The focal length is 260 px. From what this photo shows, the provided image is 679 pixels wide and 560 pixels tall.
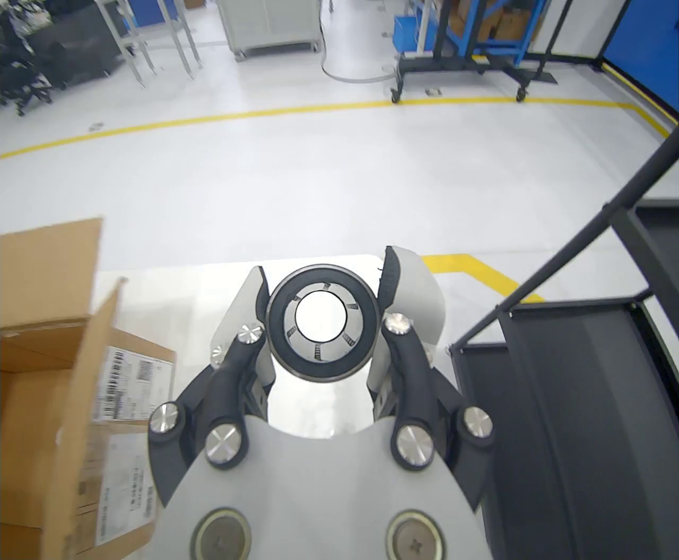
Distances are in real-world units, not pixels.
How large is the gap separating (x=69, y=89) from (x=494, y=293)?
4.626 metres

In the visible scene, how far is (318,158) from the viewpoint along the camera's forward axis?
1.628 meters

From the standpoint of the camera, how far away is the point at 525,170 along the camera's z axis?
1.492m

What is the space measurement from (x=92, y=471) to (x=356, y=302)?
31.1cm

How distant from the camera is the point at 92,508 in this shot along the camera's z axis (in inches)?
8.04

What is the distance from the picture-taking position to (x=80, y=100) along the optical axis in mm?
2421

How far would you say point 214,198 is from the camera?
148.7 centimetres

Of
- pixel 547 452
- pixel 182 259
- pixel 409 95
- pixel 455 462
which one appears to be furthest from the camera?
pixel 409 95

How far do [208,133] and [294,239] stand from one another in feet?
4.146

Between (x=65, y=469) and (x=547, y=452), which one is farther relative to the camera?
(x=547, y=452)

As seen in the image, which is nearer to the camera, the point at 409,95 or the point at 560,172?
the point at 560,172

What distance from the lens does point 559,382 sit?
1.642 feet

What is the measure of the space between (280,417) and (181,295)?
0.267 m

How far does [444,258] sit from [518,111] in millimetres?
1706

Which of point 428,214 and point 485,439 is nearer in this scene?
point 485,439

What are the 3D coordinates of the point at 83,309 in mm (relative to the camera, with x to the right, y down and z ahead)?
(-253, 40, 249)

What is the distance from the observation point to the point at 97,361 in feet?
0.541

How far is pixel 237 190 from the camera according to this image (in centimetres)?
150.5

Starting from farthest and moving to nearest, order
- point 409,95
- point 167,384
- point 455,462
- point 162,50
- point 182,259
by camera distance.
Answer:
1. point 162,50
2. point 409,95
3. point 182,259
4. point 167,384
5. point 455,462

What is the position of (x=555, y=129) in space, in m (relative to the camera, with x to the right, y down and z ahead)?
(1.685, -1.044, 1.716)

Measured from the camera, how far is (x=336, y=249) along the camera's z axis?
124.4 centimetres

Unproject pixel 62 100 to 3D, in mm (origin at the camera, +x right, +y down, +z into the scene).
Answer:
(-2935, -1877, 2496)

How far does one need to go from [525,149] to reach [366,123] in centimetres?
110.5
